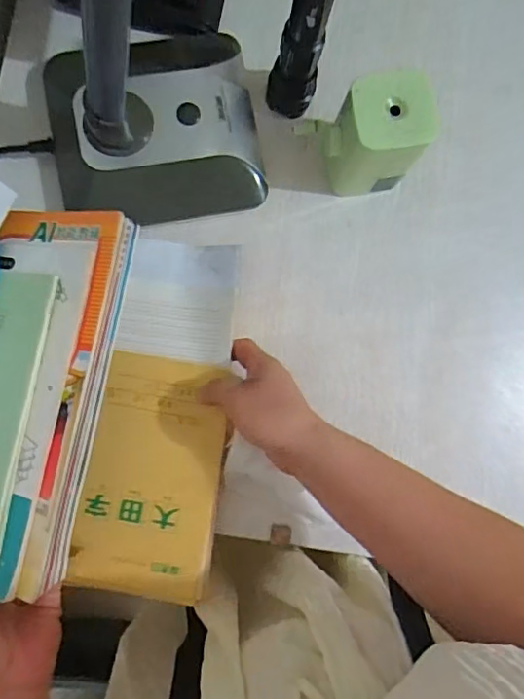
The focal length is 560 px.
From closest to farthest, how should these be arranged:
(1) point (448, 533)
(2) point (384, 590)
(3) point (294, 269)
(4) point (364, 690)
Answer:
1. (4) point (364, 690)
2. (1) point (448, 533)
3. (2) point (384, 590)
4. (3) point (294, 269)

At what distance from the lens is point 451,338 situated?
52.5 cm

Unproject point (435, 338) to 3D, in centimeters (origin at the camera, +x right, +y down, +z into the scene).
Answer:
(16.3, -1.0, 52.1)

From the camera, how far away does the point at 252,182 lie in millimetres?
496

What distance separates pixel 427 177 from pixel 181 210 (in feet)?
0.770

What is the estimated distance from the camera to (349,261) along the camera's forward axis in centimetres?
52.3

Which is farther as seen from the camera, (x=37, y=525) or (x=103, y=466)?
(x=103, y=466)

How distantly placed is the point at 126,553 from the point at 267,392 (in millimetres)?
174

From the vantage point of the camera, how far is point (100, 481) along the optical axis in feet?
1.502

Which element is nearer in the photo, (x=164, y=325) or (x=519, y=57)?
(x=164, y=325)

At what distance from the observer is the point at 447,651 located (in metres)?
0.273

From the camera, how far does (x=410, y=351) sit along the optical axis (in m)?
0.516

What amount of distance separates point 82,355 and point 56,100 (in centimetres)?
25.8

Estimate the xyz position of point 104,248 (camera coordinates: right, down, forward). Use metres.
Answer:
(-0.108, -0.069, 0.382)

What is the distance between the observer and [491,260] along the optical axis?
53.0cm

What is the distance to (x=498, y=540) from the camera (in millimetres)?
342

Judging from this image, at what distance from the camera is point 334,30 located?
0.535m

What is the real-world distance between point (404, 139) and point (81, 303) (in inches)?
10.70

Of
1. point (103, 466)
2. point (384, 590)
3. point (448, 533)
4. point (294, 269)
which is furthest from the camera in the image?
point (294, 269)

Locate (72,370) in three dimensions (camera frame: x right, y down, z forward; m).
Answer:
(-0.126, 0.014, 0.371)

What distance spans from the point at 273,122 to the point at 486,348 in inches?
11.53

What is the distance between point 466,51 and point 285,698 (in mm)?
572

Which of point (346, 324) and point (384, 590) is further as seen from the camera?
point (346, 324)
